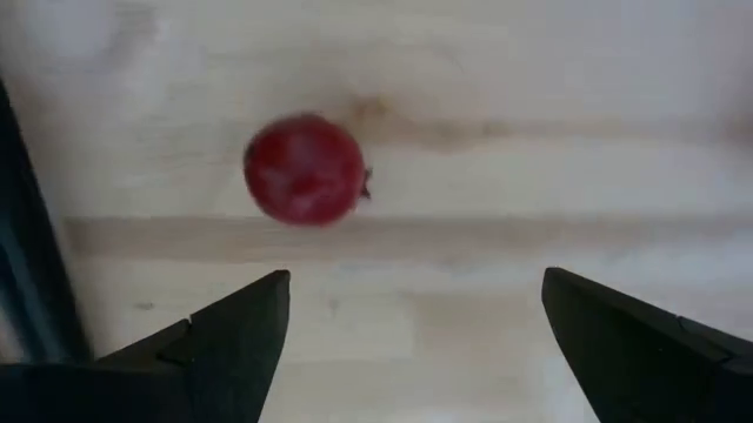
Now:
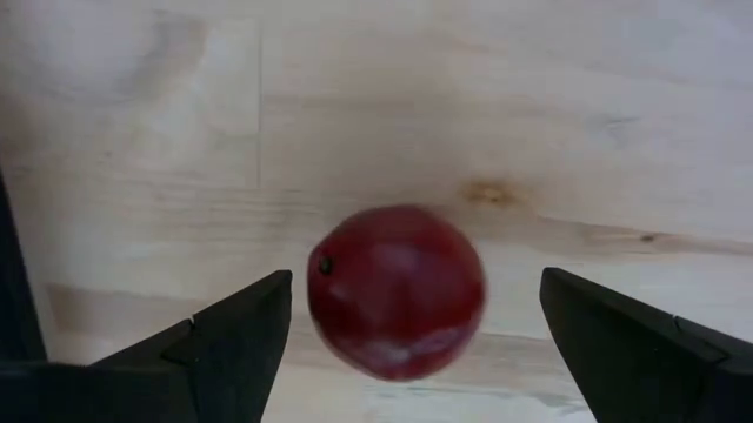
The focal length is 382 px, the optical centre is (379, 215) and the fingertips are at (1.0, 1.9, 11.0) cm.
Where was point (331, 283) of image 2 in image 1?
[258, 166]
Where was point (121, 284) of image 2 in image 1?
[121, 210]
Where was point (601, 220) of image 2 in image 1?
[446, 118]
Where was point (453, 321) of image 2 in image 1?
[336, 181]
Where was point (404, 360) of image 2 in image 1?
[307, 208]
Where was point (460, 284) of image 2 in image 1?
[341, 161]
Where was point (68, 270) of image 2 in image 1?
[81, 203]
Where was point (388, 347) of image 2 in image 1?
[298, 200]
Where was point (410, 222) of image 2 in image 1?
[306, 123]
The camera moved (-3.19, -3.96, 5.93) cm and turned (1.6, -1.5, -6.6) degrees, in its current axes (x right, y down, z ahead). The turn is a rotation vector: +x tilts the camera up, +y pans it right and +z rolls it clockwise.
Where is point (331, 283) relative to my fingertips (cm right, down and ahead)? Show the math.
Match in image 1: (258, 166)
Lens distortion: small
Without the rotation = (258, 166) rotated by (-1.6, 1.5, 6.6) degrees = (275, 164)
Disparity in y = 164 - 283 = -119 px
Pixels from centre = 164 - 215 = -51 px
Depth = (focal length * move down - pixels from centre * move ahead) / disparity = (382 * (-3.96) - (-51) * 5.93) / (-119) = (-1512.72 - (-302.43)) / (-119) = -1210.29 / (-119) = 10.2 cm
Right of the camera = (x - centre x) * depth / focal length = (331 - 379) * 10.2 / 382 = -1.3 cm
Down from the camera = (y - centre y) * depth / focal length = (283 - 215) * 10.2 / 382 = 1.8 cm
Offset = (right, down, depth) - fingertips = (-1.3, 1.8, 10.2) - (1.0, 1.9, 11.0) = (-2.3, -0.1, -0.8) cm
Between the fingers? maybe
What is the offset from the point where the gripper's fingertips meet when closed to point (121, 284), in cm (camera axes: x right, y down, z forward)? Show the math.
Match in image 1: (121, 210)
Lens distortion: small
Without the rotation = (121, 210) rotated by (-1.6, 1.5, 6.6) degrees = (137, 192)
Disparity in y = 192 - 284 = -92 px
Pixels from centre = 192 - 215 = -23 px
Depth = (focal length * move down - pixels from centre * move ahead) / disparity = (382 * (-3.96) - (-23) * 5.93) / (-92) = (-1512.72 - (-136.39)) / (-92) = -1376.33 / (-92) = 15.0 cm
Right of the camera ≈ -10.3 cm
Down from the camera ≈ 2.8 cm
Offset = (right, down, depth) - fingertips = (-10.3, 2.8, 15.0) - (1.0, 1.9, 11.0) = (-11.3, 0.9, 4.0) cm
Between the fingers? no
